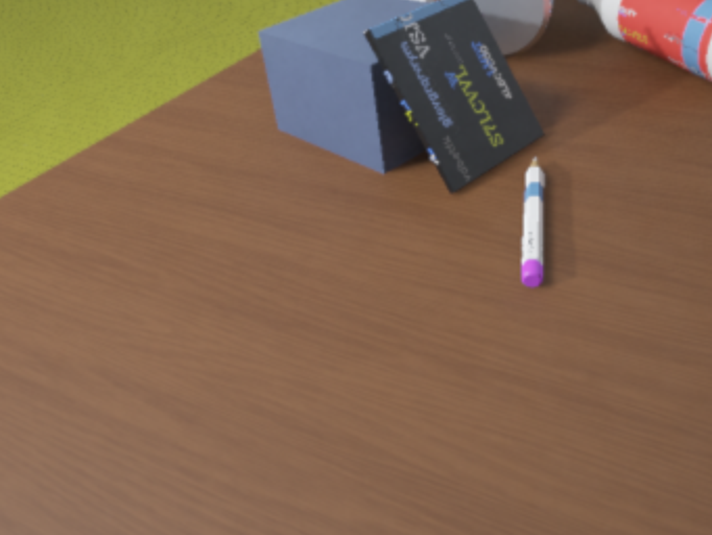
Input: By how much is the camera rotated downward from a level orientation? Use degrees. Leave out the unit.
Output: 36
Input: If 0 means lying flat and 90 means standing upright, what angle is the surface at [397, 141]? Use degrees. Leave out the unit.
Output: 90
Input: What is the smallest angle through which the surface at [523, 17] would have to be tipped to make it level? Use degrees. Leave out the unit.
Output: 90
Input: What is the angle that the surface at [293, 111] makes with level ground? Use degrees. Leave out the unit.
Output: 90
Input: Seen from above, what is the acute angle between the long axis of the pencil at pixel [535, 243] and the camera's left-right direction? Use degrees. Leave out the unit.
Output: 78
